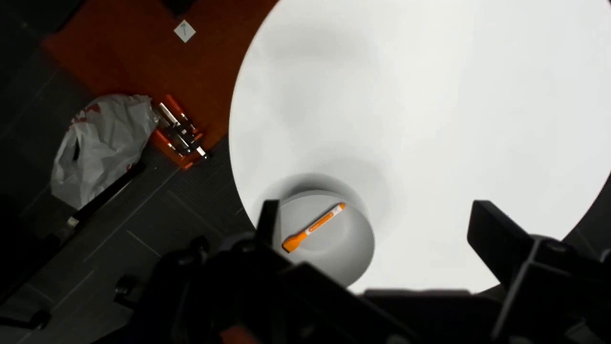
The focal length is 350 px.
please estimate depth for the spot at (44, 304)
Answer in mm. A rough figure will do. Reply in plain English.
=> Somewhere near 1580 millimeters.
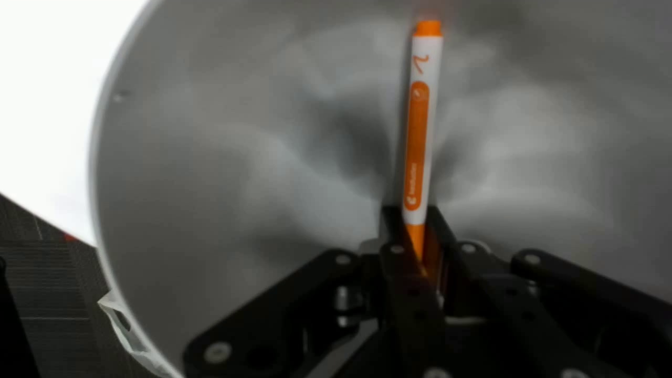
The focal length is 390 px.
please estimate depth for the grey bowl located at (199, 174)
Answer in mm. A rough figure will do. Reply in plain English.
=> Somewhere near 132 millimeters.
